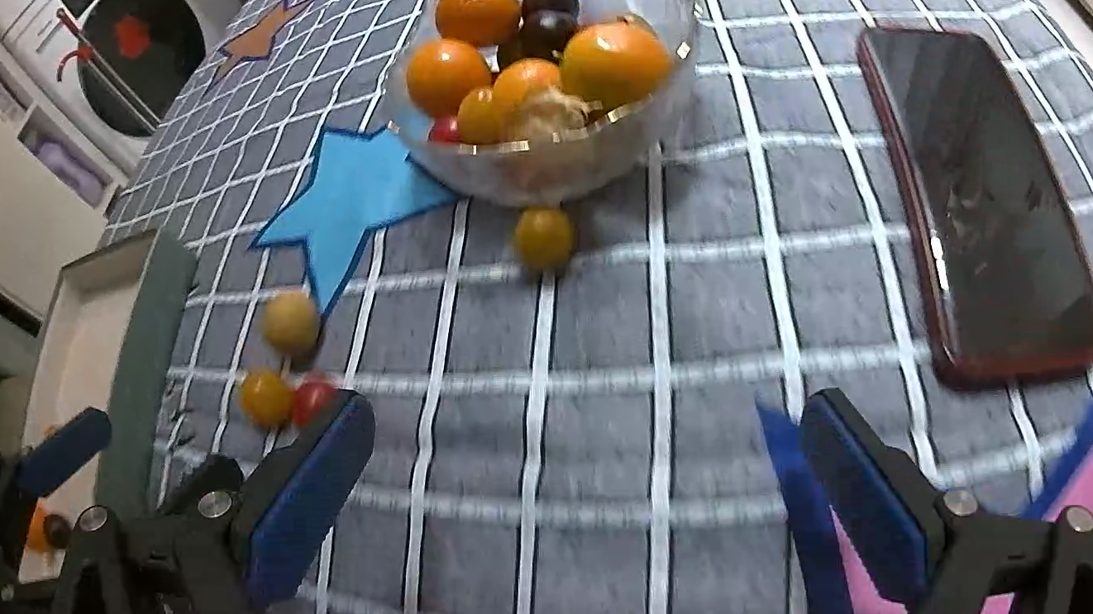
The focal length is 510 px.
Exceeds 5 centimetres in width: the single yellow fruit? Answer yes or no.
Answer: no
